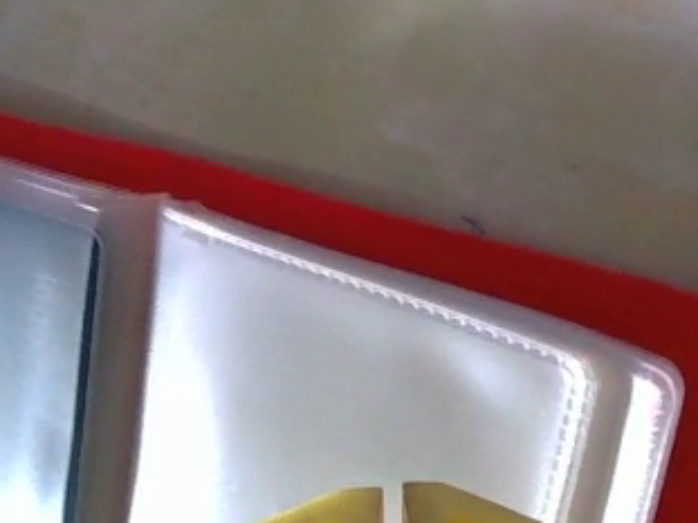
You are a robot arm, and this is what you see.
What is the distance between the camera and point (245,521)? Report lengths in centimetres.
12.7 centimetres
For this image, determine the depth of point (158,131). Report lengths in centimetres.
12.9 centimetres
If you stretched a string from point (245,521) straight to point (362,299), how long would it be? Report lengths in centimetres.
3.9 centimetres
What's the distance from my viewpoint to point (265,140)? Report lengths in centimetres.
12.1 centimetres
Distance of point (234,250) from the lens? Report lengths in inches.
4.6 inches
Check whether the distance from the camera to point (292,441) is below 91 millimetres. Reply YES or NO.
NO
